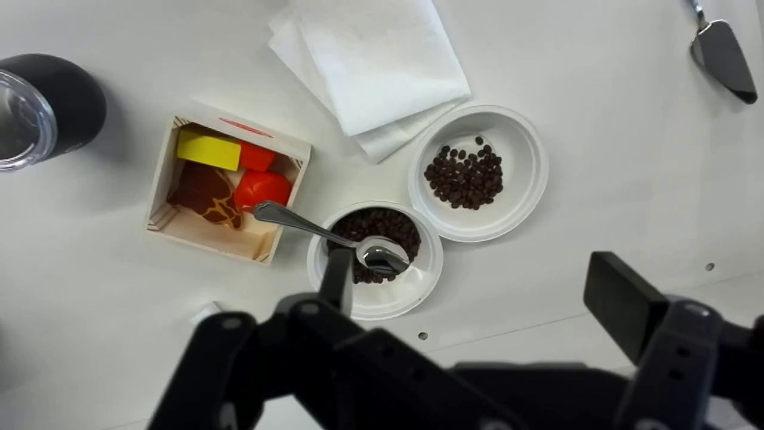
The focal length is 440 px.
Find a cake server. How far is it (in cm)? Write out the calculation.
Position in the image: (726, 60)
Edges: (696, 63), (738, 43)
Apparent size = √((738 - 696)² + (63 - 43)²) = 47 px
Actual size ≈ 5.0 cm
Distance = focal length × actual size / apparent size = 440 × 5.0 / 47 = 46.8 cm
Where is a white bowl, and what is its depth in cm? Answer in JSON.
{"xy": [394, 301], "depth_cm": 55.2}
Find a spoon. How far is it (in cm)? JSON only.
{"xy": [382, 254], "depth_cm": 51.9}
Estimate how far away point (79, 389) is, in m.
0.583
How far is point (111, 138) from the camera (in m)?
0.459
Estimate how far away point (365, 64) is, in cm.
44.6
